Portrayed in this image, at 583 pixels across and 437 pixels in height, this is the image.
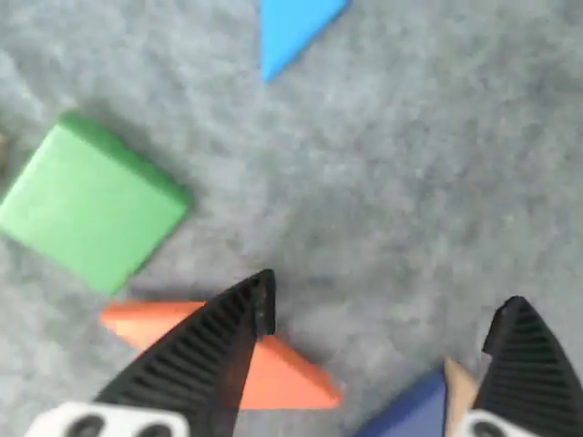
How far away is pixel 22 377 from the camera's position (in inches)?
5.27

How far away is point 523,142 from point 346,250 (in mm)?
55

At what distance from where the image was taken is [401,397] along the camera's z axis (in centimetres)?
13.9

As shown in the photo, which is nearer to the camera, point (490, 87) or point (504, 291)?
point (490, 87)

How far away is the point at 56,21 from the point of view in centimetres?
9.8

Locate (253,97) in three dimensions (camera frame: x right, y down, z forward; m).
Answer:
(-0.012, -0.031, 0.105)

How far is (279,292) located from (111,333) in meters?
0.054

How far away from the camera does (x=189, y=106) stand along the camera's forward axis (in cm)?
10.5

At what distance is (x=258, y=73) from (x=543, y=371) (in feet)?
0.305

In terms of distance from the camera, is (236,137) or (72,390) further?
(72,390)

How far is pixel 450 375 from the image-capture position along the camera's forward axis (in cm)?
13.4

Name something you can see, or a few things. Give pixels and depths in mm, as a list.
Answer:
- green square [92, 214]: 104 mm

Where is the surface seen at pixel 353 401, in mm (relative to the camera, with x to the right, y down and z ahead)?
(18, 62, 139)

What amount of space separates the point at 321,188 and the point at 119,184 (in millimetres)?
51

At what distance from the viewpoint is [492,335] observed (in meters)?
0.102

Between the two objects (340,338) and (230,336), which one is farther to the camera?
(340,338)

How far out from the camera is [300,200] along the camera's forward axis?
0.114m

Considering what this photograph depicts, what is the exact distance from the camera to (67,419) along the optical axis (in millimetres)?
69
